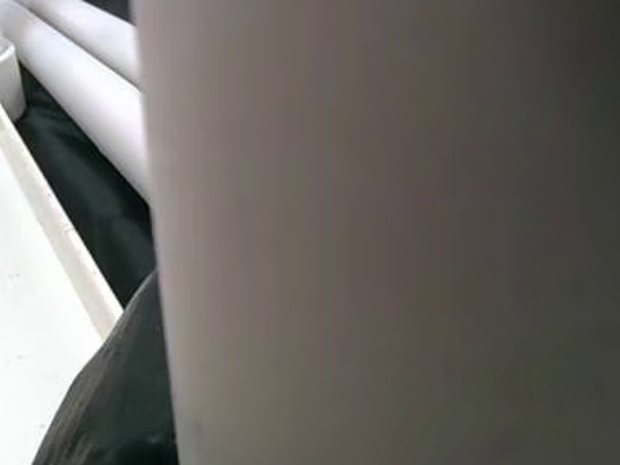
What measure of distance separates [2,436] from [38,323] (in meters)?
0.047

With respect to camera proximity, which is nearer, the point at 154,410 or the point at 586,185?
the point at 586,185

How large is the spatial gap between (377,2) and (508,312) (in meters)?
0.027

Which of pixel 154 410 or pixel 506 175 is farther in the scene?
pixel 154 410

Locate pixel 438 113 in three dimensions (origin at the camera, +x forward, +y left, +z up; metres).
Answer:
(0.048, -0.009, 0.009)

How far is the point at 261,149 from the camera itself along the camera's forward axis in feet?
0.180

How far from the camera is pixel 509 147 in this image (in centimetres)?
4.8

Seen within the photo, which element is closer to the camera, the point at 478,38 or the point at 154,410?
the point at 478,38

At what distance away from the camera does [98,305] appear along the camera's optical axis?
234mm

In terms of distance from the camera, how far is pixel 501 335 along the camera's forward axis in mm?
55

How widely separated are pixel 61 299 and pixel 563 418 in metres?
0.233

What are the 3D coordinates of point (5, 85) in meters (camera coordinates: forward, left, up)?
(0.341, 0.160, 0.077)

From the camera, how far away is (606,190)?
49 mm

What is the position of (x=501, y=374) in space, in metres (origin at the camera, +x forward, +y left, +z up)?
(0.056, -0.016, -0.012)

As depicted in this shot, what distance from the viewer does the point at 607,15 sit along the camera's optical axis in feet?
0.145

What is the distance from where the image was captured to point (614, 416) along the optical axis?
0.191 ft

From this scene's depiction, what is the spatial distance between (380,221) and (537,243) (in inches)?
0.48

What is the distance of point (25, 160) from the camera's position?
291 mm

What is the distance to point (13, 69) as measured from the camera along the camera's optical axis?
0.347 m

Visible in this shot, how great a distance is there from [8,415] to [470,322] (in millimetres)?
205

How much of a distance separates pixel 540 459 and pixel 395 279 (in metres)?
0.022
